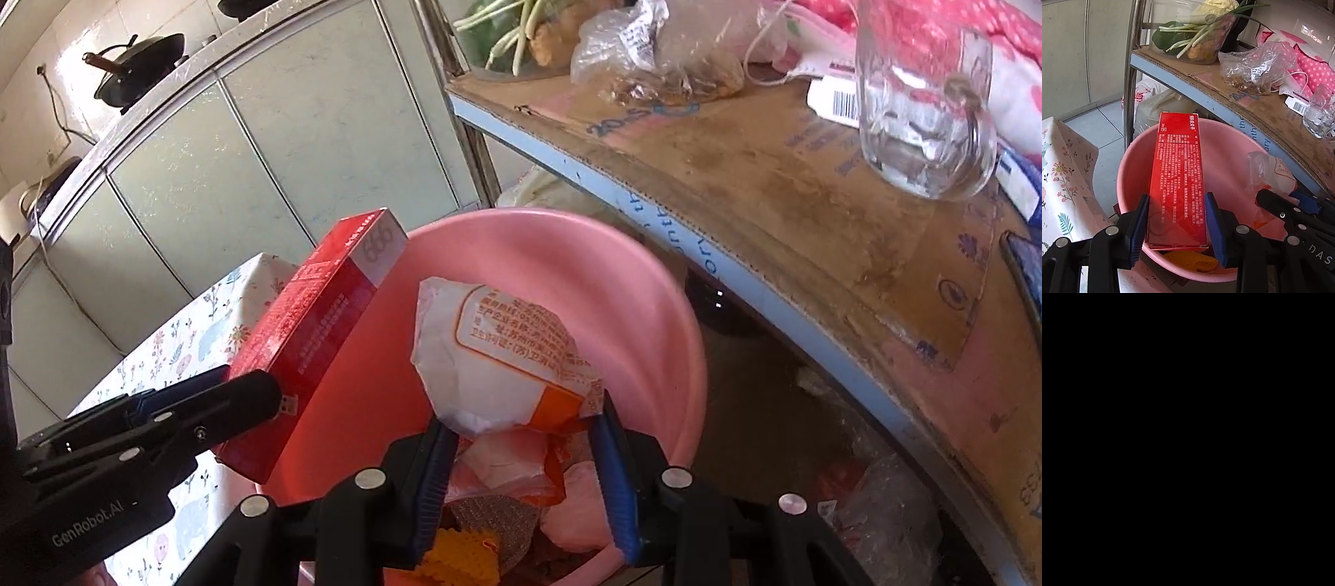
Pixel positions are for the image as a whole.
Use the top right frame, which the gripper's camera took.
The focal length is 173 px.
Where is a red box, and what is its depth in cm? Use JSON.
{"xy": [1178, 180], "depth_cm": 13.1}
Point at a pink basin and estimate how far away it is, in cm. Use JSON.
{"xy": [1134, 160], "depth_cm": 20.5}
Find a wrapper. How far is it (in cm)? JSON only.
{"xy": [1272, 171], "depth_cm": 15.1}
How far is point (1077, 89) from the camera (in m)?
0.788
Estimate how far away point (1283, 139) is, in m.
0.241
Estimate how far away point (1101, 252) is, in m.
0.060
